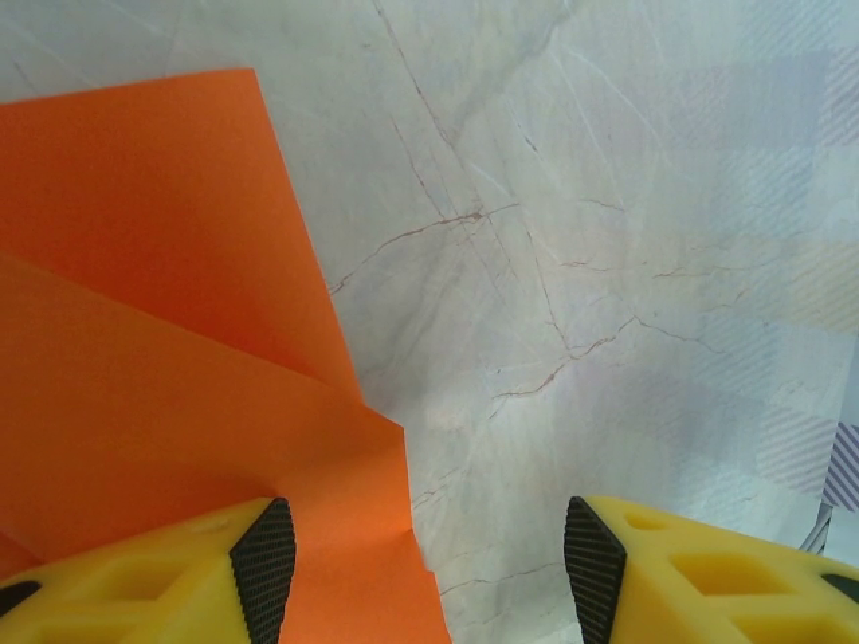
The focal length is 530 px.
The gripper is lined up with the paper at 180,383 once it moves 3.6 centimeters to the left and 3.1 centimeters up.
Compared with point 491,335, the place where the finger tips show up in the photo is lower.
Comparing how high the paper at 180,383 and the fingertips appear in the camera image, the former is higher.
